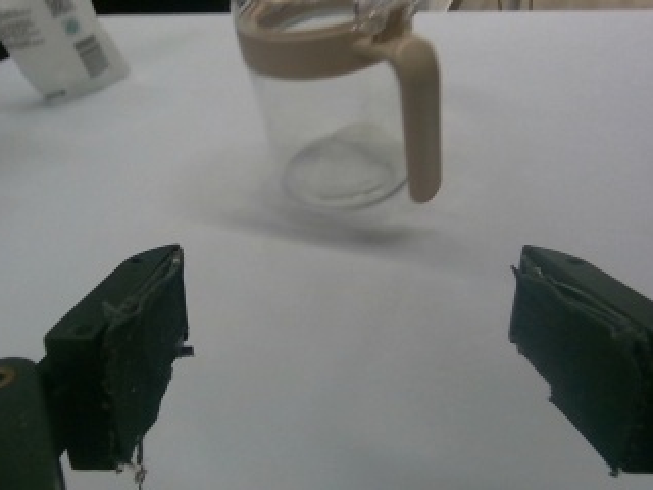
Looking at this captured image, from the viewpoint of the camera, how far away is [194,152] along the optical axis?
0.307m

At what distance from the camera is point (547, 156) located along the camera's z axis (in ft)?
0.825

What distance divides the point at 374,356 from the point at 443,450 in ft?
0.141

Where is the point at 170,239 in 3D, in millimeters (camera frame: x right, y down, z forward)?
(-88, -3, 246)

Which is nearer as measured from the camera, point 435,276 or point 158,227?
point 435,276

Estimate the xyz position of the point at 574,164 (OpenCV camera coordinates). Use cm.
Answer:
(13.4, -4.4, 24.3)

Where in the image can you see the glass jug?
[343, 109]

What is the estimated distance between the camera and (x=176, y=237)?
0.247 meters

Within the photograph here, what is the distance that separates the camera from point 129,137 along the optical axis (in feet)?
1.095

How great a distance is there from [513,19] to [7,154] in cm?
43.4

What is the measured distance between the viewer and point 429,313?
0.628 feet

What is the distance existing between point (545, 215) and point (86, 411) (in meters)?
0.214

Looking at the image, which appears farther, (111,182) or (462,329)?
(111,182)

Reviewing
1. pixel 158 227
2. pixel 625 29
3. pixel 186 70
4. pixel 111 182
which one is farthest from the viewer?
pixel 186 70

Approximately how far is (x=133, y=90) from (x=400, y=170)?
10.75 inches

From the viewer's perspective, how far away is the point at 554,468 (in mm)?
145

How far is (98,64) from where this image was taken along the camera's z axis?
0.396 m

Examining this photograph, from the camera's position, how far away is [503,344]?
17.8 cm
